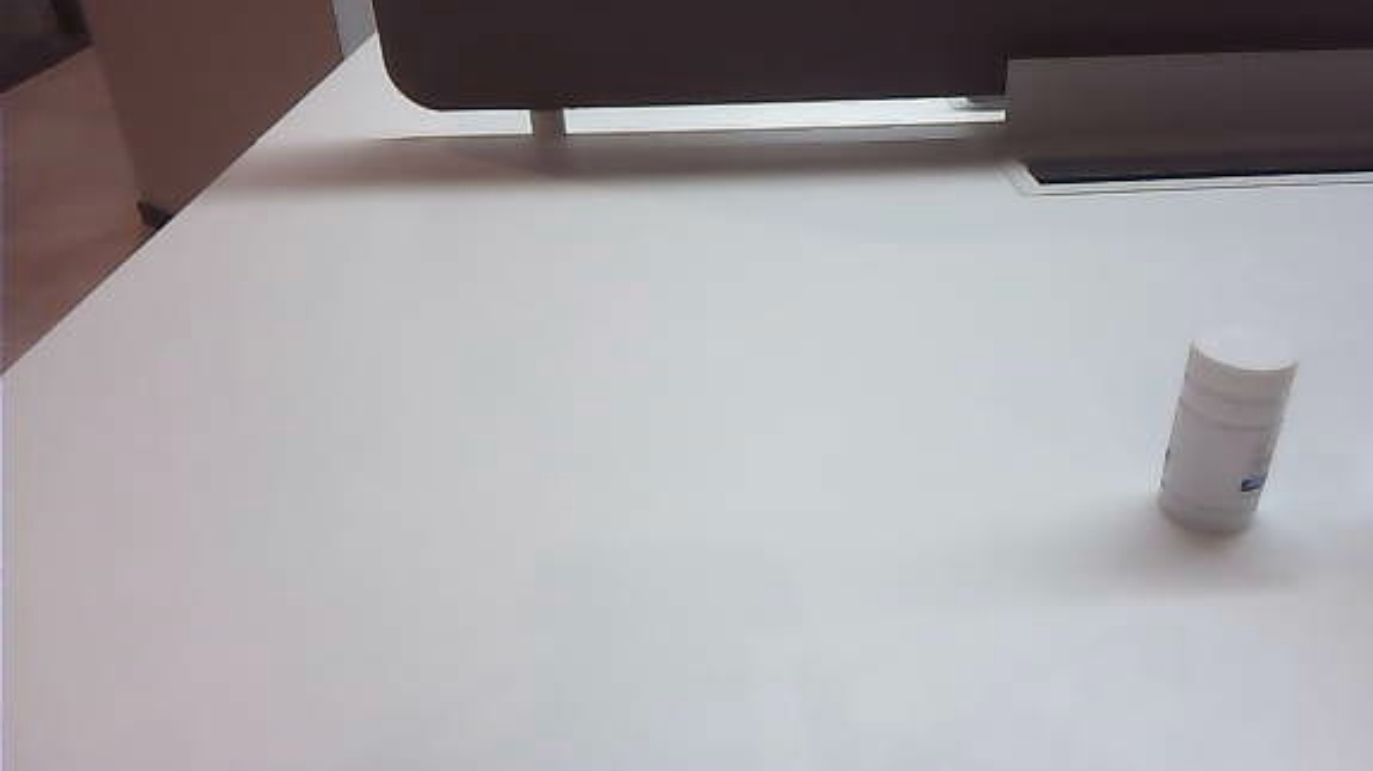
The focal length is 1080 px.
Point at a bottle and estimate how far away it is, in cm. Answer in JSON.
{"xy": [1238, 373], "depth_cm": 34.0}
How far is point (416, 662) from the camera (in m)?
0.322
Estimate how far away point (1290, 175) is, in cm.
68.1
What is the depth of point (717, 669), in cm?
31.8
